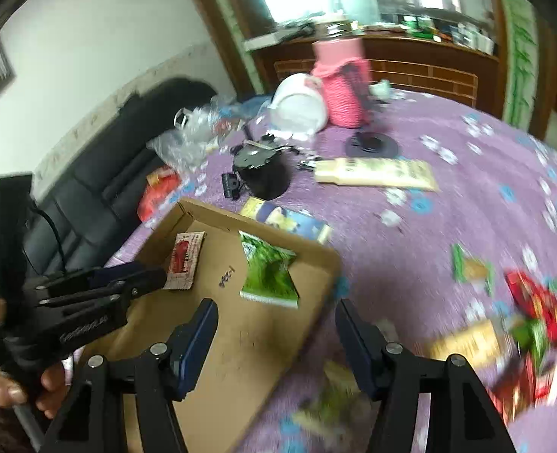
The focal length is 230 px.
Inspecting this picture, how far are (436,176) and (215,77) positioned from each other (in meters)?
1.571

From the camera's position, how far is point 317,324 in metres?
0.171

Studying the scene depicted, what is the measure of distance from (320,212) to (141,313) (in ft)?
0.753

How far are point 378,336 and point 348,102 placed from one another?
1.044 feet

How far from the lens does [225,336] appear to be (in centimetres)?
17.8

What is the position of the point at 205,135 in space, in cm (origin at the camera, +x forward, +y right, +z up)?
(93.8, -31.9, 40.4)

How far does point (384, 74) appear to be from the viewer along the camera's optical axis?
73.4cm

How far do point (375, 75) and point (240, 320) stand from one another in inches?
39.84

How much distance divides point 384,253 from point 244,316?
0.135 metres

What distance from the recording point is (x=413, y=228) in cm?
19.8

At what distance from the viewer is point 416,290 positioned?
16.3cm

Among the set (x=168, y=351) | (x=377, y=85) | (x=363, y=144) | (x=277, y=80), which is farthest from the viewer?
(x=277, y=80)

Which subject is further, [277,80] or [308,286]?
[277,80]

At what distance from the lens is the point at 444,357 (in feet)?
0.378

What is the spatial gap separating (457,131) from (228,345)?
0.411 meters

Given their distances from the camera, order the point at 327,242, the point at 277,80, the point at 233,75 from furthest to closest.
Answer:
the point at 233,75, the point at 277,80, the point at 327,242

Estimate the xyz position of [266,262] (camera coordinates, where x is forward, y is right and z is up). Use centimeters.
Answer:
(17.4, -0.9, -2.7)

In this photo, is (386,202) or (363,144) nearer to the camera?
(386,202)

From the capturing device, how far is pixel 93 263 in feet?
2.536

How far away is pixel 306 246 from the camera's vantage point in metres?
0.170

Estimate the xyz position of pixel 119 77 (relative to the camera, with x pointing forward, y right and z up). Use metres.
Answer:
(0.882, -0.889, 0.863)

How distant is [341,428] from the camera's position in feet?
0.374

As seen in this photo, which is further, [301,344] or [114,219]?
[114,219]
